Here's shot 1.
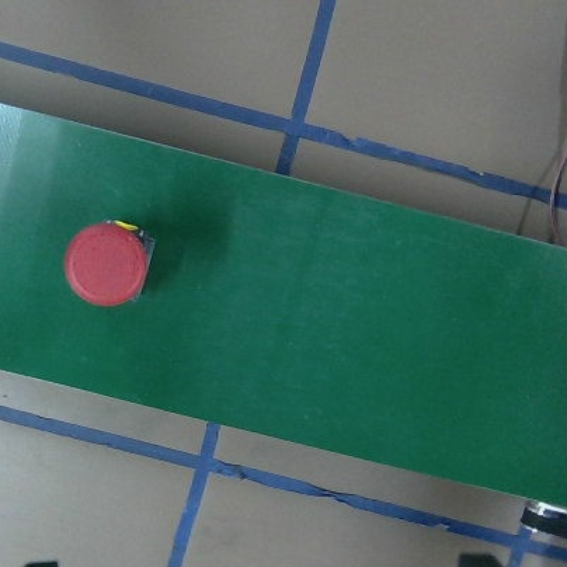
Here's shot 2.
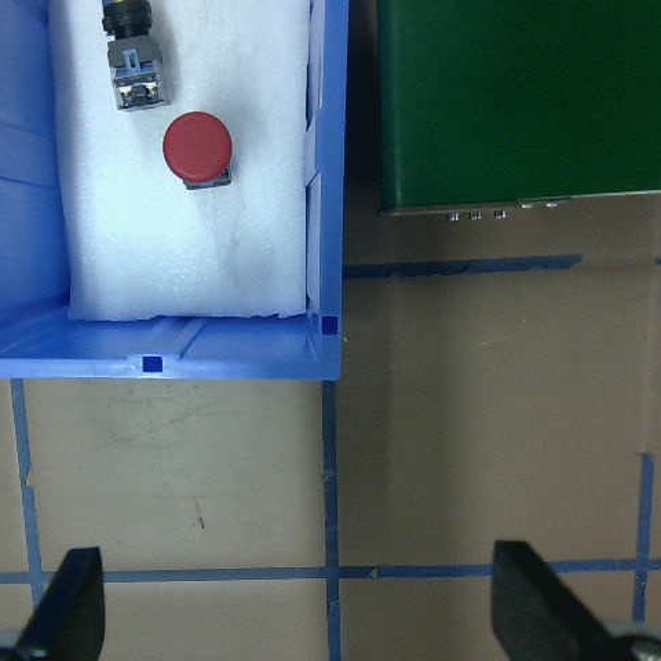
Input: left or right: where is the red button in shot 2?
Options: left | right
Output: left
